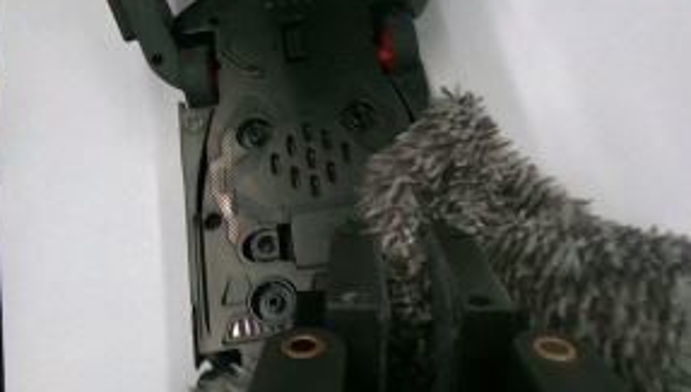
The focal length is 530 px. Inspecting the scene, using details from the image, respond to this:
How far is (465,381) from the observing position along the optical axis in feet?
0.223

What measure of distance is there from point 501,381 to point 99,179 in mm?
148

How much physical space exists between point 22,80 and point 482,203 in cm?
17.4

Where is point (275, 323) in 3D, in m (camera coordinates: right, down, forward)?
(-0.017, 0.031, 0.124)

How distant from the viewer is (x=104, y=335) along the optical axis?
0.152 meters

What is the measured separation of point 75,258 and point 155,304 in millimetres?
31

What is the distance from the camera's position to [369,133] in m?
0.140

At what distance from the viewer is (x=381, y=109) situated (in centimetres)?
14.2

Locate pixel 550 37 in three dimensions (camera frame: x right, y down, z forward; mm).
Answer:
(70, -54, 181)

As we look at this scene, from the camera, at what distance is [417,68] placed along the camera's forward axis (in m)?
0.149

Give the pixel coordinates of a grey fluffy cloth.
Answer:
[557, 284]

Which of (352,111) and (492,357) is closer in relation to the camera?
(492,357)

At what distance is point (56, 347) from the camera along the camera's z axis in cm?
15.1

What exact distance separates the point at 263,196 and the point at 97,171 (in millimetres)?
70

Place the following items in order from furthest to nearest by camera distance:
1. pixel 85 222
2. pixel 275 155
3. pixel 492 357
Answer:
pixel 85 222 → pixel 275 155 → pixel 492 357

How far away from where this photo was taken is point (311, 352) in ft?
0.214

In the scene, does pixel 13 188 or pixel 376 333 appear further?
pixel 13 188

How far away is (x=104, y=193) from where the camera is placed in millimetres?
169
